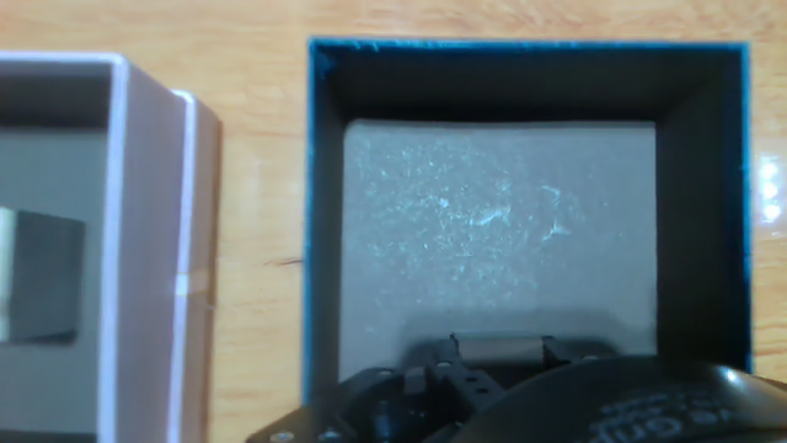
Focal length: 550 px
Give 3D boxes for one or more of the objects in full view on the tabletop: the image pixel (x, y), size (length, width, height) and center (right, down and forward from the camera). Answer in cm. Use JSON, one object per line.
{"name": "blue square box", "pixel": [696, 95], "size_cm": [14.8, 12.0, 7.6], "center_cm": [4.5, 0.2, 22.1]}

